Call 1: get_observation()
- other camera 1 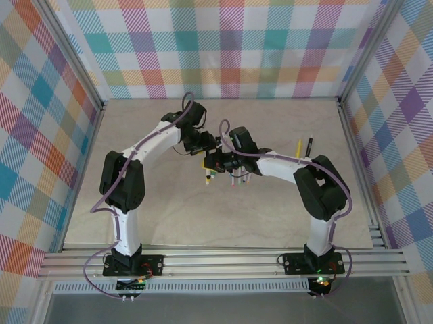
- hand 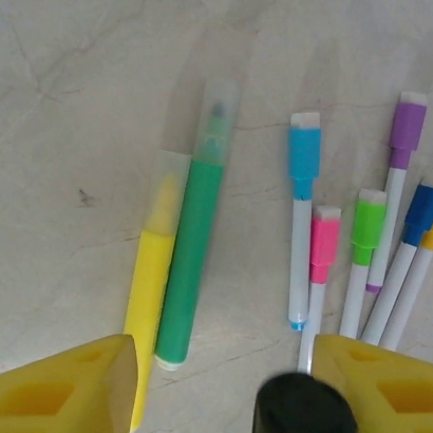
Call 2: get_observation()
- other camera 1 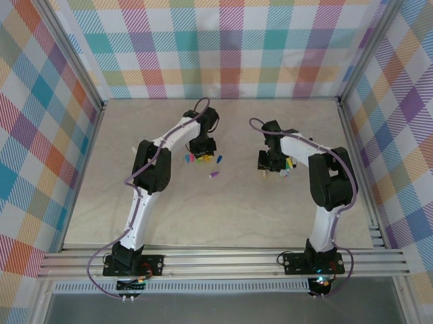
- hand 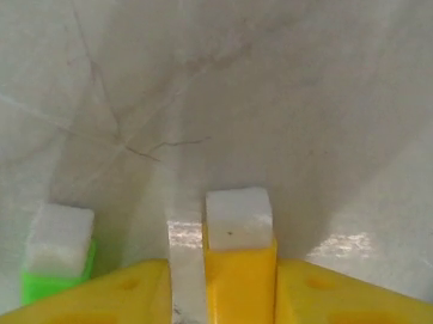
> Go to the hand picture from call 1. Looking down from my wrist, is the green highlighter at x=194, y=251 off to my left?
yes
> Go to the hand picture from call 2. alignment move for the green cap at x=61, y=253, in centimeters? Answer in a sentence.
Slide 2.8 cm to the left and 1.4 cm up.
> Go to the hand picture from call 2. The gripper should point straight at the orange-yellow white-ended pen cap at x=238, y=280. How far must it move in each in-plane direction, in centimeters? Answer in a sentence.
Slide 0.3 cm to the right and 0.8 cm up.
